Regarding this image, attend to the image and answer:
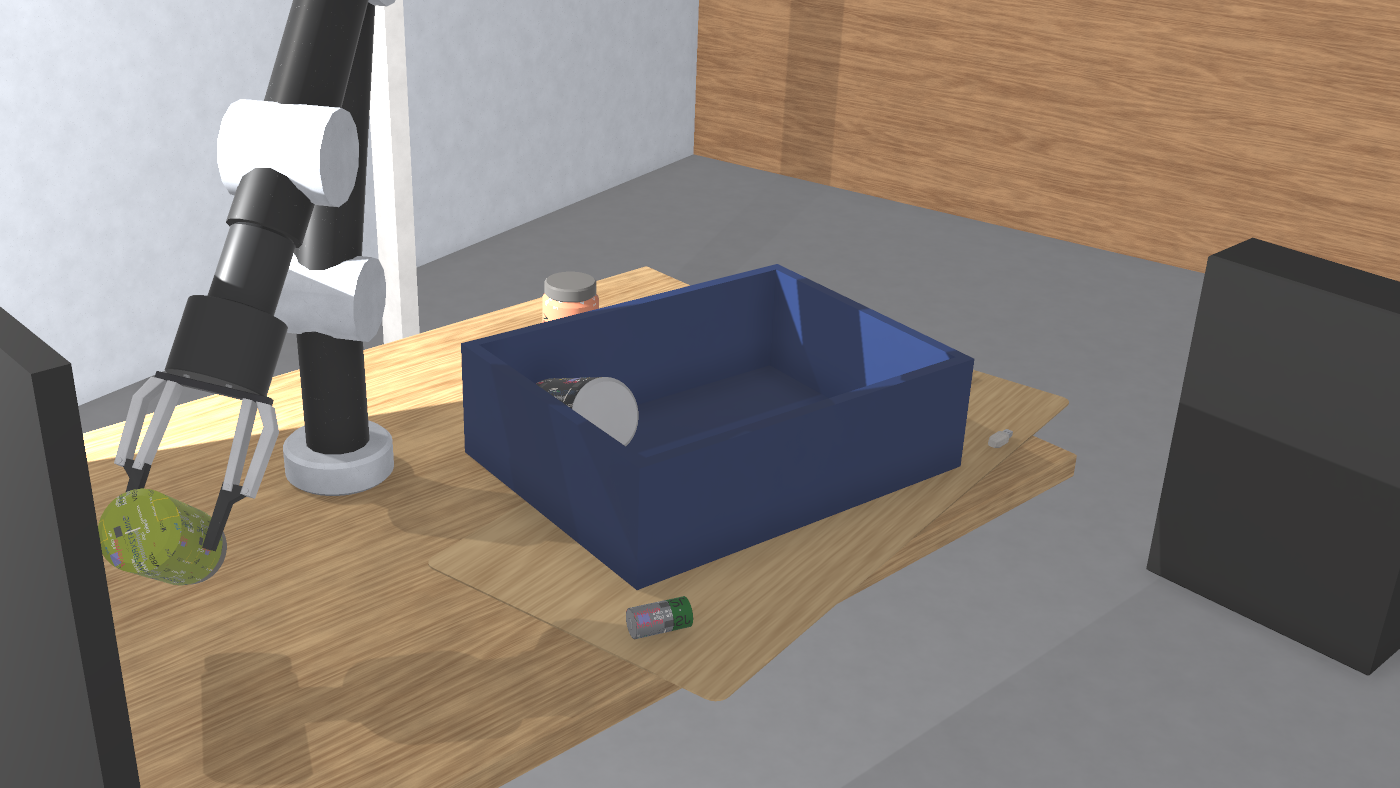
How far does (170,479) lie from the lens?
1.436 m

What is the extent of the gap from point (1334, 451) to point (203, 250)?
2.639 meters

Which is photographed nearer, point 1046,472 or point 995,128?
point 1046,472

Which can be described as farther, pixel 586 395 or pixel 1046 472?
pixel 1046 472

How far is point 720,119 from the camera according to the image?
5.411 meters

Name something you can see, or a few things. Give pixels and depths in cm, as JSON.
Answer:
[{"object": "plug", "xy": [1000, 438], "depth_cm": 154.8}]

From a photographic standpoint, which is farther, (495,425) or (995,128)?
(995,128)

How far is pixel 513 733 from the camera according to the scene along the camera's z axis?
3.665ft

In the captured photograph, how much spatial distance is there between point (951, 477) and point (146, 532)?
771 millimetres

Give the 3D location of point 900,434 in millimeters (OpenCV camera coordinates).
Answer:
(192, 39, 1434)

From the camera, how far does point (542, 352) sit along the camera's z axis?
59.02 inches

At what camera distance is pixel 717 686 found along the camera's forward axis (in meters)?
1.174

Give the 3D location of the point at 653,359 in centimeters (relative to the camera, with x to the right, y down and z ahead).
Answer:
(-5.0, -3.7, 159.5)

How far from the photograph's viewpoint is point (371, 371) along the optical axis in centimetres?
166.6

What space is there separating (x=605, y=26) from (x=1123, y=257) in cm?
181.8

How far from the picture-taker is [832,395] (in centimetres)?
163.0

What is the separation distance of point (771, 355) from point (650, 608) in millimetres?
540

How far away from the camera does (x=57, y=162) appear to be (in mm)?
3323
